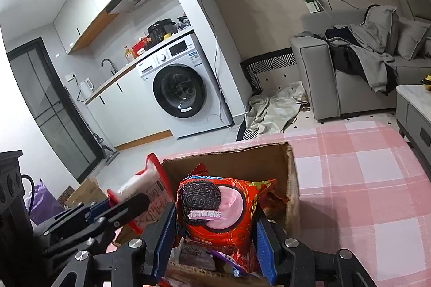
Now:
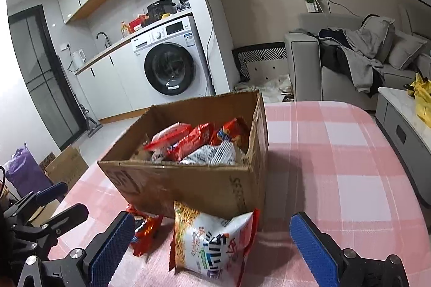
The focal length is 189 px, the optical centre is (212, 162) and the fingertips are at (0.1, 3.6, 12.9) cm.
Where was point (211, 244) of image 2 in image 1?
out of view
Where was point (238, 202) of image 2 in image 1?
out of view
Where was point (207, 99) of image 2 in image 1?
[230, 153]
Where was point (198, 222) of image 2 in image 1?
out of view
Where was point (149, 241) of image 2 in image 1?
out of view
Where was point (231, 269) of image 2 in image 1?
out of view
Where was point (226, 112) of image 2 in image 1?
[253, 166]
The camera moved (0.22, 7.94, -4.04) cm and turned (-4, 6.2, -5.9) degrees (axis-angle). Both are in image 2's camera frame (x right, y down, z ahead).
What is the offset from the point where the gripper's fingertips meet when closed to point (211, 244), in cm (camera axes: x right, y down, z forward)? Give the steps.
Match in image 1: out of view, so can't triangulate
Estimated depth ~ 16.5 cm
Right of the camera ~ -0.1 cm
Down from the camera ~ 7.7 cm
From the fingertips = (right, down, depth) - fingertips = (-0.1, 7.7, 16.5) - (0.1, 3.6, 12.9) = (-0.2, 4.1, 3.6) cm
Would closing now pinch that exact spot? no
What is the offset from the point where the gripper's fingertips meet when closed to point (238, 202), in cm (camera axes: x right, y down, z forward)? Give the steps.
Match in image 1: out of view, so can't triangulate
Estimated depth ~ 19.2 cm
Right of the camera = (x - centre x) * depth / focal length = (238 - 212) * 19.2 / 189 = 2.6 cm
Down from the camera = (y - centre y) * depth / focal length = (202 - 162) * 19.2 / 189 = 4.1 cm
From the fingertips = (right, down, depth) - fingertips = (2.6, 4.1, 19.2) - (0.1, 3.6, 12.9) = (2.5, 0.5, 6.3) cm
Would closing now pinch that exact spot? no
